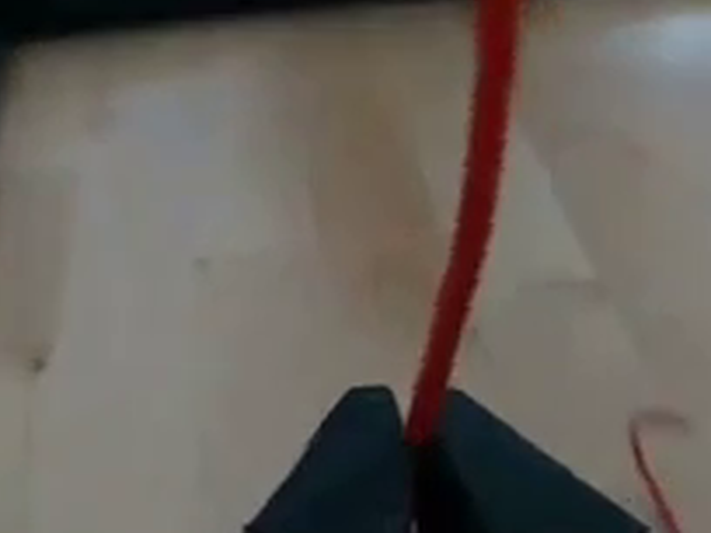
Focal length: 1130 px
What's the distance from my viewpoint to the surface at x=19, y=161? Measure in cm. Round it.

It's about 45 centimetres away.

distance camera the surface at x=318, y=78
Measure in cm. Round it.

49 centimetres from the camera.

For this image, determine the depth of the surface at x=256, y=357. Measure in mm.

Looks like 344 millimetres.

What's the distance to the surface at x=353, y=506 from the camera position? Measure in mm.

I'd say 78 millimetres.

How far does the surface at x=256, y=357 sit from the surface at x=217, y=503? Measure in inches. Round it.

It's about 2 inches.

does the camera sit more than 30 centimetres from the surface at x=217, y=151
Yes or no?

Yes

